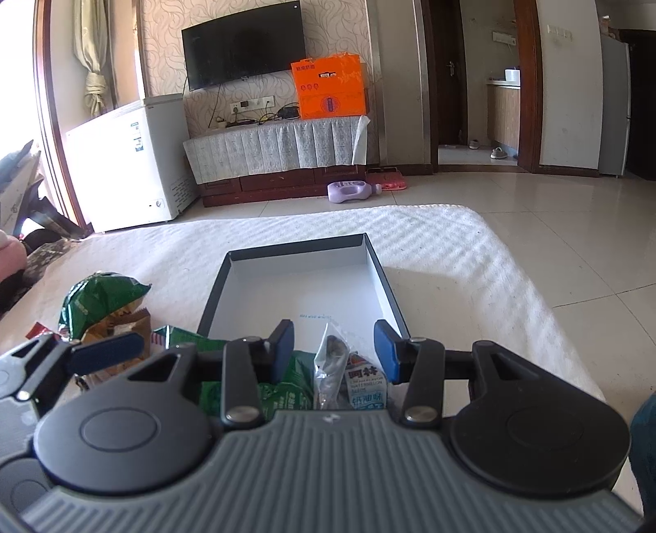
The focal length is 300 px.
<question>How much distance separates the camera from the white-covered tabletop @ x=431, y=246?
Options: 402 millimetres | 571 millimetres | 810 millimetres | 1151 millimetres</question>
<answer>402 millimetres</answer>
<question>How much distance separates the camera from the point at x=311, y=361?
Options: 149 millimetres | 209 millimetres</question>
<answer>209 millimetres</answer>
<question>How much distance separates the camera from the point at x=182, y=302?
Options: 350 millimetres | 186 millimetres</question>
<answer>350 millimetres</answer>
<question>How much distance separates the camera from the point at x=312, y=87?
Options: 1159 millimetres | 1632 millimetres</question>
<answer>1632 millimetres</answer>
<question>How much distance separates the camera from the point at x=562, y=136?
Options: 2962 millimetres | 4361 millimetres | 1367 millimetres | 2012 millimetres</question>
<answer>2012 millimetres</answer>
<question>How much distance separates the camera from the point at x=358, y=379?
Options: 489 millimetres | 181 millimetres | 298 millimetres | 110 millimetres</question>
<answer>181 millimetres</answer>
